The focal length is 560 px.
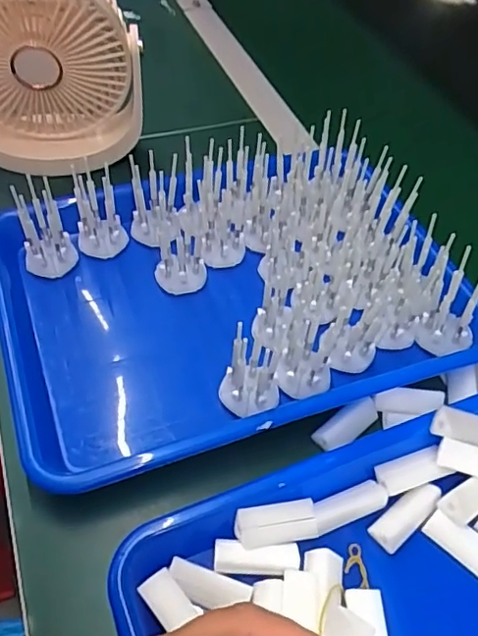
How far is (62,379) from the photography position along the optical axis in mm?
379

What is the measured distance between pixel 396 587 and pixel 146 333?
0.231 meters

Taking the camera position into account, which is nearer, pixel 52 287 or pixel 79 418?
pixel 79 418

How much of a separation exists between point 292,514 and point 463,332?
181mm

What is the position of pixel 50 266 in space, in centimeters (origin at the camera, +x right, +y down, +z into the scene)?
(-14.4, -3.8, 42.6)

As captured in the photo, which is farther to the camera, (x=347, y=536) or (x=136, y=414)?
(x=136, y=414)

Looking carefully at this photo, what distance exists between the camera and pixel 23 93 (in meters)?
0.468

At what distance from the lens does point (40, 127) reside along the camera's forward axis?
0.510 meters

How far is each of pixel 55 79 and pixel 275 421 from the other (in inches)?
12.95

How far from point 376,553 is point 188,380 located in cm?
15.9

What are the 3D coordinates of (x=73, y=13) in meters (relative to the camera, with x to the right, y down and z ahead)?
(-0.129, -0.236, 0.443)

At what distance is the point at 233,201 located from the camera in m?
0.479

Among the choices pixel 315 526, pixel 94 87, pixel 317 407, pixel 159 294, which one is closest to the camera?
pixel 315 526

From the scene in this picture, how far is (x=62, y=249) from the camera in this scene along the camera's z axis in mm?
421

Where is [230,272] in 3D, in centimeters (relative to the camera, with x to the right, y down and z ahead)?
(-0.7, -3.5, 45.0)

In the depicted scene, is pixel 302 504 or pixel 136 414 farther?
pixel 136 414

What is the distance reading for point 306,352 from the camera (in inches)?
15.25

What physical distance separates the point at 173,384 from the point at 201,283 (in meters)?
0.092

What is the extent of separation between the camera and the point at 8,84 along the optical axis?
1.493ft

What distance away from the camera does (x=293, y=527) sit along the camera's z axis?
0.309 metres

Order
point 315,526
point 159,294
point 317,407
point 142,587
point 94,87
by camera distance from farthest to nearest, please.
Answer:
point 94,87 → point 159,294 → point 317,407 → point 315,526 → point 142,587

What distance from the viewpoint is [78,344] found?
15.70 inches

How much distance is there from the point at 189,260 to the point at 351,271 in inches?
4.89
